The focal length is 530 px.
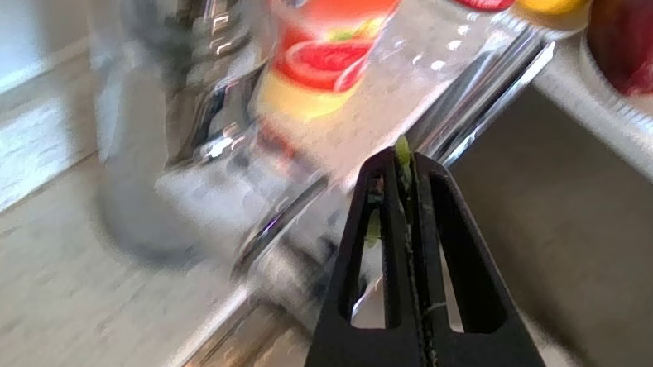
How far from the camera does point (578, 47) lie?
1.276ft

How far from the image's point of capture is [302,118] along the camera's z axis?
0.940 ft

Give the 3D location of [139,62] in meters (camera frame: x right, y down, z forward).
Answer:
(-0.051, -0.033, 0.149)

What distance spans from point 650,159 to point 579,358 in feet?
0.79

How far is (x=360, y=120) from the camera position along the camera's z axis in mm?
298

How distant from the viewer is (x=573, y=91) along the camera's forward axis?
1.198 feet

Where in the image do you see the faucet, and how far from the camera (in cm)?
(152, 140), 17.2 cm

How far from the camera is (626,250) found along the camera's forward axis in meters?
0.40

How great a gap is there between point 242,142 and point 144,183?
0.04 m

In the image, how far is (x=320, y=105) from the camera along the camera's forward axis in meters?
0.28

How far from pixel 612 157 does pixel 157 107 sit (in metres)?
0.33

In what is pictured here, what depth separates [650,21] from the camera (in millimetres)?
344

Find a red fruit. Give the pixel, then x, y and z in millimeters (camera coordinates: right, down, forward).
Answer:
[650,24], at (216, -106, 344)

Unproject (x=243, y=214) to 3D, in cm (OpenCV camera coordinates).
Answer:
(-2.7, 1.0, 17.8)

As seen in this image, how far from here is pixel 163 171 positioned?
0.18 meters

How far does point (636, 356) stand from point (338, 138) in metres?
0.37
